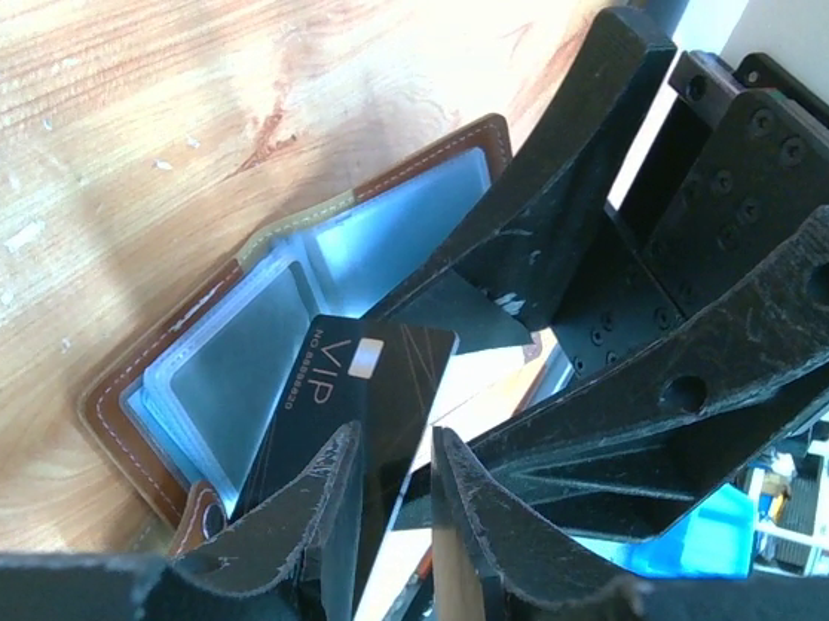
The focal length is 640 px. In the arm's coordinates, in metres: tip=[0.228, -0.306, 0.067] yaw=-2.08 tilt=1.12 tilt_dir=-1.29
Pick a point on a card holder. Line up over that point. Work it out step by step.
Card holder: pixel (179, 401)
Spot straight below the gripper: (396, 438)
Offset right in the picture: about -0.023 m
Offset up in the picture: about 0.006 m
Picture right, in the arm's axes = (cos(yaw), sin(yaw)) = (cos(-2.08), sin(-2.08)) = (-0.487, -0.873)
Picture up, in the arm's axes = (-sin(yaw), cos(yaw)) = (0.873, -0.487)
Move = offset right * picture right + offset up * picture up = -0.023 * (-0.487, -0.873) + 0.006 * (0.873, -0.487) = (0.016, 0.017) m
Goal = tip + move = (0.228, -0.306) + (0.016, 0.017) = (0.244, -0.289) m
Distance to move = sqrt(0.016^2 + 0.017^2) = 0.023 m
Lined up to begin with (within 0.02 m)? 0.023 >= 0.02, so no
